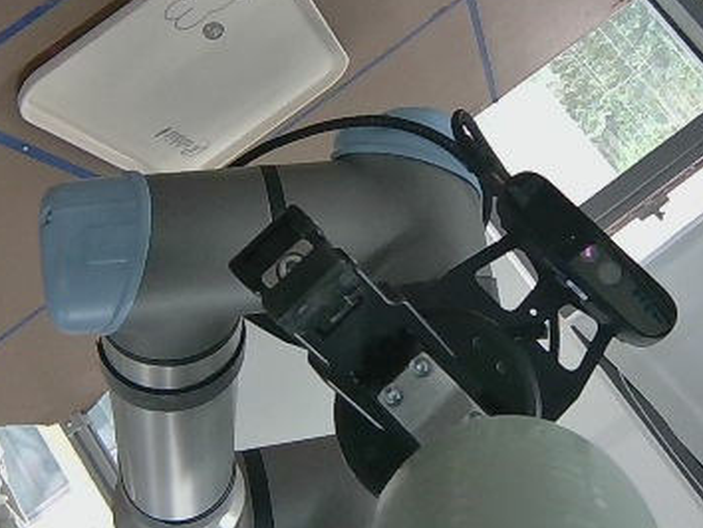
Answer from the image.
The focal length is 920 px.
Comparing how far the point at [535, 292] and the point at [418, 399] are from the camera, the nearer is the point at [418, 399].
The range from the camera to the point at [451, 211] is 47.4 cm.
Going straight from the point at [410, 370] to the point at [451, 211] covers 19.7 cm.
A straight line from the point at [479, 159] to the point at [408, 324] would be 14.8 cm long.
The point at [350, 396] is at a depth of 29.3 cm.
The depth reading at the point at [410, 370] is 28.9 cm.
